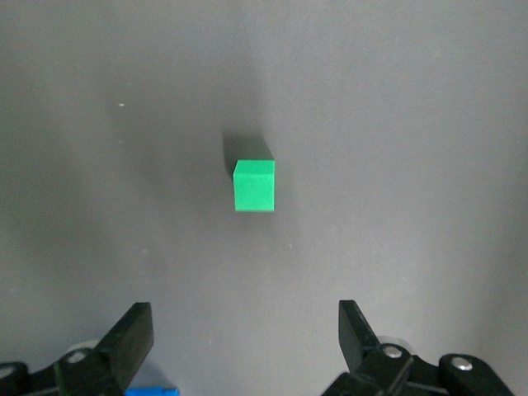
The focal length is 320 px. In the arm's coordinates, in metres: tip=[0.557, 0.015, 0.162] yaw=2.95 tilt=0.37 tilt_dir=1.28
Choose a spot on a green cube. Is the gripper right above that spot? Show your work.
Green cube: pixel (253, 176)
Where the gripper would land: (259, 203)
Offset right in the picture ≈ -0.005 m
Offset up in the picture ≈ 0.026 m
Picture right, in the arm's axes = (cos(yaw), sin(yaw)) = (cos(2.95), sin(2.95)) = (-0.982, 0.190)
Picture up, in the arm's axes = (-sin(yaw), cos(yaw)) = (-0.190, -0.982)
Move = offset right * picture right + offset up * picture up = -0.005 * (-0.982, 0.190) + 0.026 * (-0.190, -0.982) = (0.000, -0.026) m
Goal = tip + move = (0.557, 0.015) + (0.000, -0.026) = (0.557, -0.011) m
Distance to move = sqrt(0.000^2 + (-0.026)^2) = 0.026 m
Lined up (within 0.02 m)? 0.026 >= 0.02, so no
